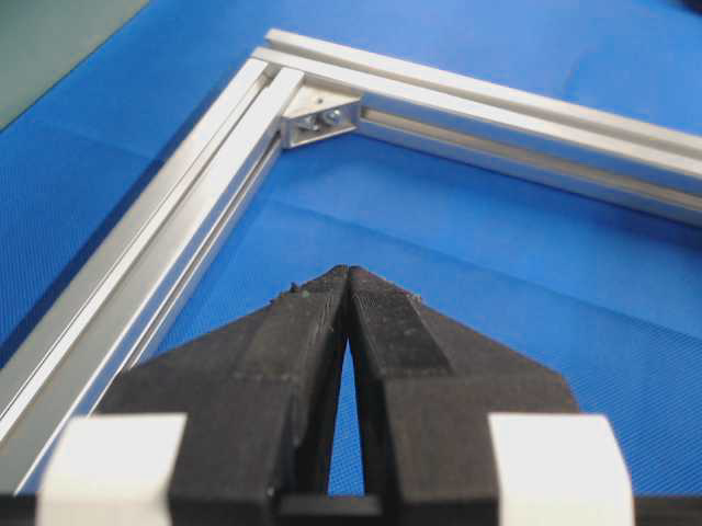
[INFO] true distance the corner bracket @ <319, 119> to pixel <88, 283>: 14.1 cm.
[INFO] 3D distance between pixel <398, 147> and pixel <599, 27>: 18.5 cm.
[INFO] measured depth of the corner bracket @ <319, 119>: 33.7 cm.
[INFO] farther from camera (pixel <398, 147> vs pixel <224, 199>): Pixel <398, 147>.
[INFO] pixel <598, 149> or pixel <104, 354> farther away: Pixel <598, 149>.
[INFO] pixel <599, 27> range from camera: 43.6 cm.
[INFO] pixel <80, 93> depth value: 35.7 cm.
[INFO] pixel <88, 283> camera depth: 25.1 cm.
